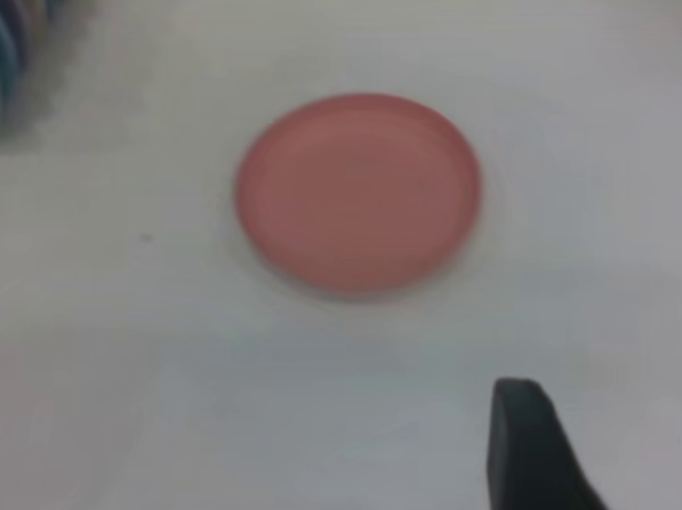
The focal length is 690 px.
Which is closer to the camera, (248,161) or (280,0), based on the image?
(248,161)

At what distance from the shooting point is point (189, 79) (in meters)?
0.67

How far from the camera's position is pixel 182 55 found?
2.274 feet

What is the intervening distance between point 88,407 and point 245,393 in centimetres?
11.1

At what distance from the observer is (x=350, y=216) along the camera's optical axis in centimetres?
56.1

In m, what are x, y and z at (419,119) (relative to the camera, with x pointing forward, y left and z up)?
(0.604, -0.068, 0.118)

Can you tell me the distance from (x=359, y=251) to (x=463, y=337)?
0.10m

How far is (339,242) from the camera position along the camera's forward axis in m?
0.55

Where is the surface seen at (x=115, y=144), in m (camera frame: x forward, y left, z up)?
(0.632, 0.203, 0.100)

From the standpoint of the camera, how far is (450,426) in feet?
1.52

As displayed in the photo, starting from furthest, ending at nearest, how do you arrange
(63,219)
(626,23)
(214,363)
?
(626,23), (63,219), (214,363)

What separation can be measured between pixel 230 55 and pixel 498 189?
302 millimetres

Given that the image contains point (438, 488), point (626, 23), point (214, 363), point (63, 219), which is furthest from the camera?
point (626, 23)

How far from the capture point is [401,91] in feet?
2.10

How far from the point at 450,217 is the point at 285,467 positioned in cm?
23.0

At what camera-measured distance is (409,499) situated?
439 mm

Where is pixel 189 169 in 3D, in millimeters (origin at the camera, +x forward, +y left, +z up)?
(608, 133, 75)

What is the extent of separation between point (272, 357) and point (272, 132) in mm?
211

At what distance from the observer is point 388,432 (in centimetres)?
46.3

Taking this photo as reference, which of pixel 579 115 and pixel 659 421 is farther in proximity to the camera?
pixel 579 115

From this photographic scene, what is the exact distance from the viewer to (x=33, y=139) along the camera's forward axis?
64.3cm

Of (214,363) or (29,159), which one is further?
(29,159)

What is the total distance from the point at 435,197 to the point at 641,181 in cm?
16.3
